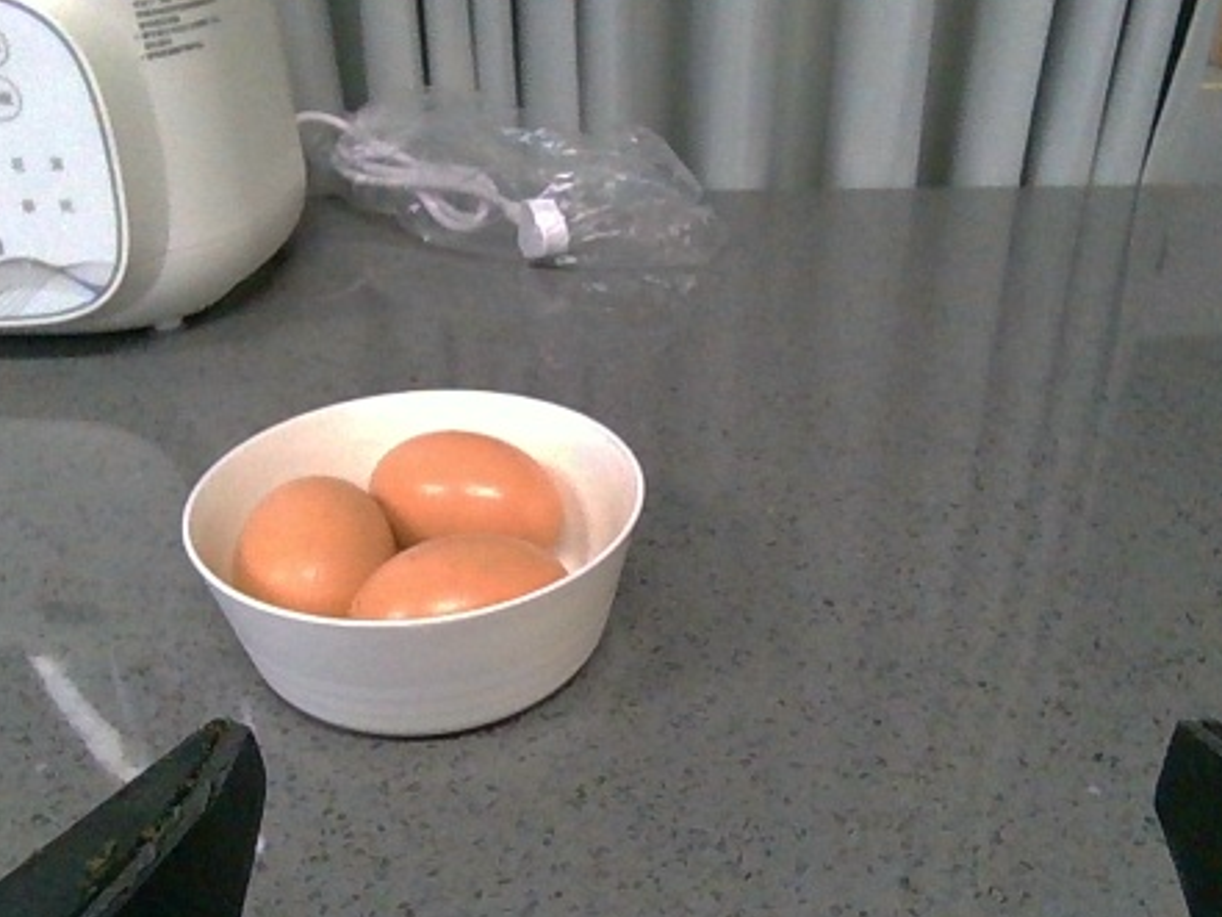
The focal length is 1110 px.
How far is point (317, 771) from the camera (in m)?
0.268
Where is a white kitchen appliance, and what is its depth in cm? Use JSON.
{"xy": [4, 59], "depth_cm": 41.0}
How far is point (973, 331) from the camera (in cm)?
50.4
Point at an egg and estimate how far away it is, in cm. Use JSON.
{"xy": [317, 538], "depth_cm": 28.1}
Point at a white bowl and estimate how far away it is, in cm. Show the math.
Location: (453, 671)
Edges: (195, 563), (622, 563)
Span in the image = 622 - 195 = 427 px
Actual span ≈ 10.5 cm
Distance from the camera = focal length × actual span / span in the image = 1110 × 10.5 / 427 = 27.3 cm
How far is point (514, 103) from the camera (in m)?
0.705
